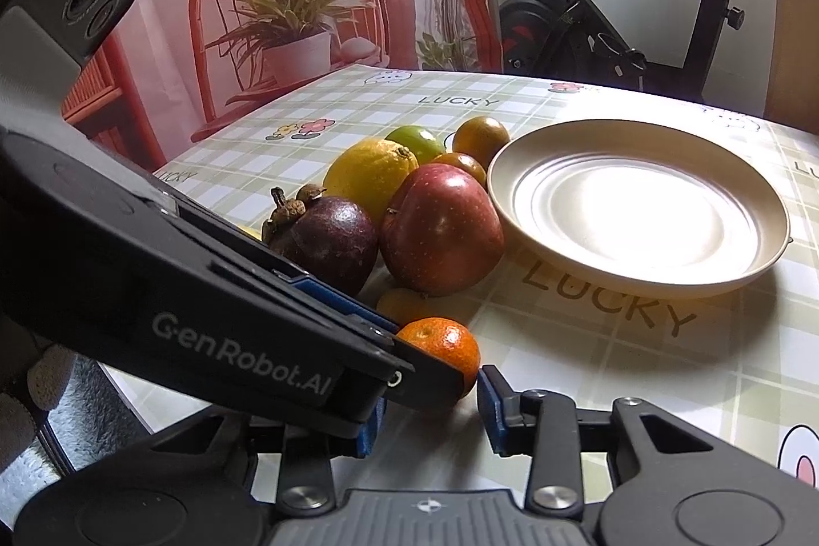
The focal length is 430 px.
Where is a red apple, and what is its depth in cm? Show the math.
Location: (443, 240)
Edges: (395, 277), (483, 189)
Size in pixels = √((483 − 395)² + (277 − 189)²) = 124 px
Real size ≈ 5.8 cm
Depth = focal length × real size / size in pixels = 430 × 5.8 / 124 = 20.1 cm
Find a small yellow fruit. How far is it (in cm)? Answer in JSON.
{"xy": [367, 175], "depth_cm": 22.8}
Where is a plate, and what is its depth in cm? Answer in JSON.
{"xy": [639, 208], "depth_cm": 24.7}
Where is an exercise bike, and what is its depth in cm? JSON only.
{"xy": [557, 33], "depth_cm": 105.6}
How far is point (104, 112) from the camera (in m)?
0.525
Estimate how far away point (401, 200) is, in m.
0.203
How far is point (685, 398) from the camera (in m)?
0.150
